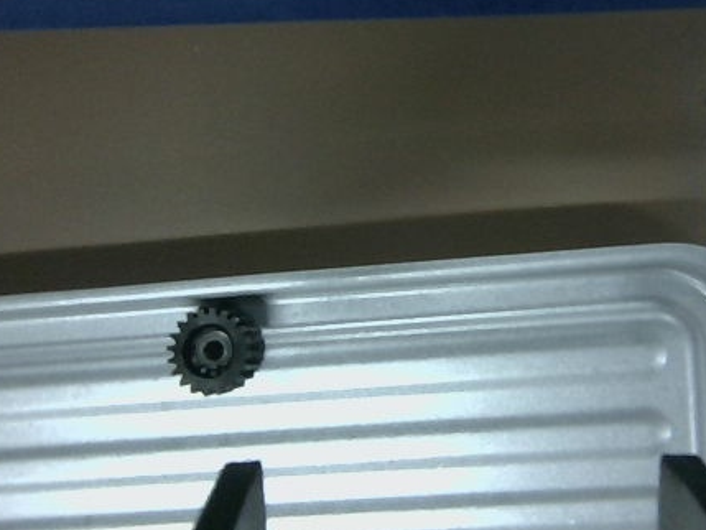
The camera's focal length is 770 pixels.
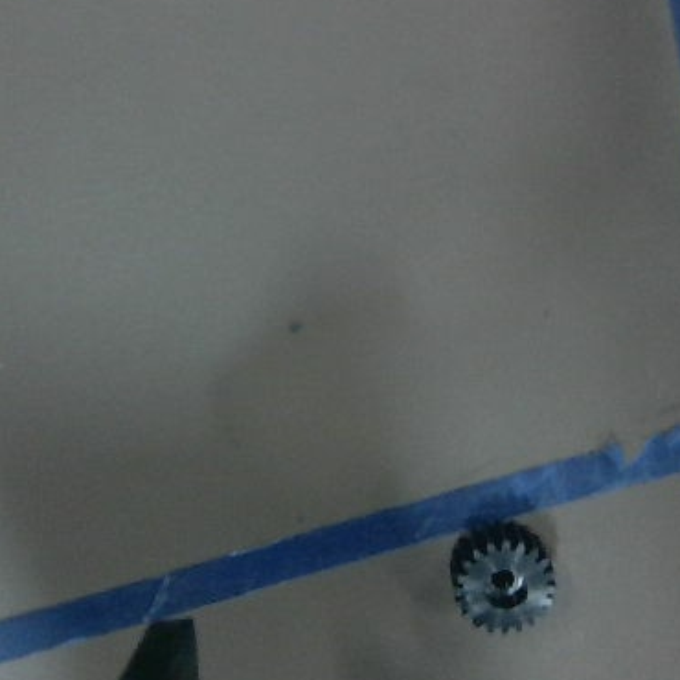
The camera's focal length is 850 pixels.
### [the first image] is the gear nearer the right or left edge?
Left

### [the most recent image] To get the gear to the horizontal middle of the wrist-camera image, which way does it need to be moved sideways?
Left

